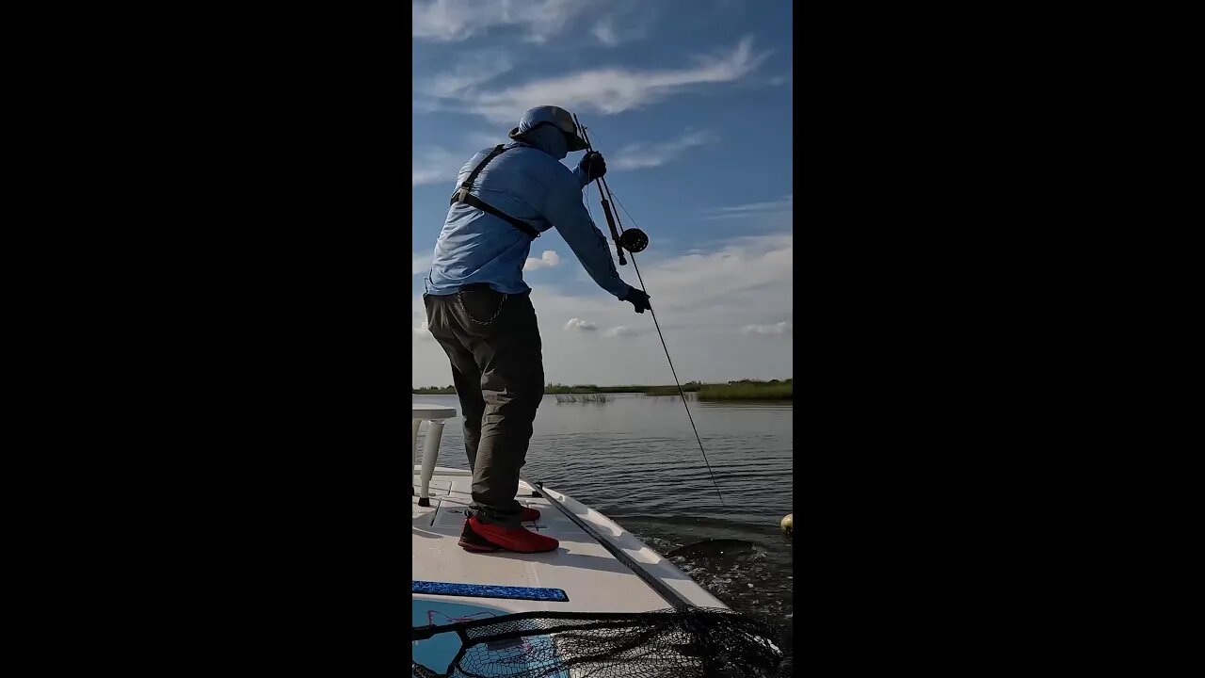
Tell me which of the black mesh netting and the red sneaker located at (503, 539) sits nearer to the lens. The black mesh netting.
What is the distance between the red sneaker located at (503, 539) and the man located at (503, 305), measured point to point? 2.6ft.
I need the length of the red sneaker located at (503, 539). 1.1ft.
